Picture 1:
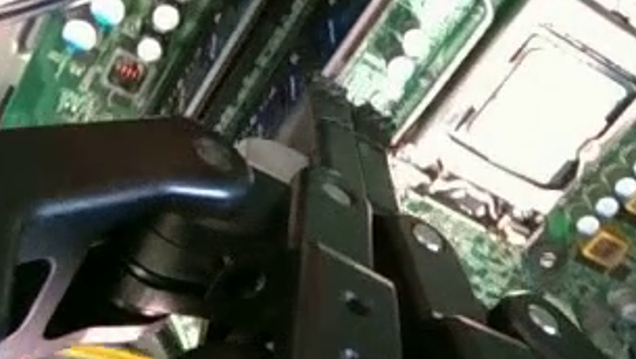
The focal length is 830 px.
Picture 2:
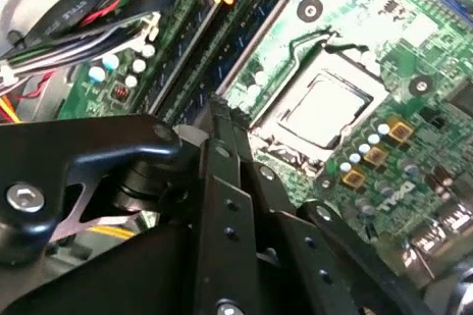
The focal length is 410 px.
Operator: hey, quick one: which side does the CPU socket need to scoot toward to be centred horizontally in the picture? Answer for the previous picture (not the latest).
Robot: left
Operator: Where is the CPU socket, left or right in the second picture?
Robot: right
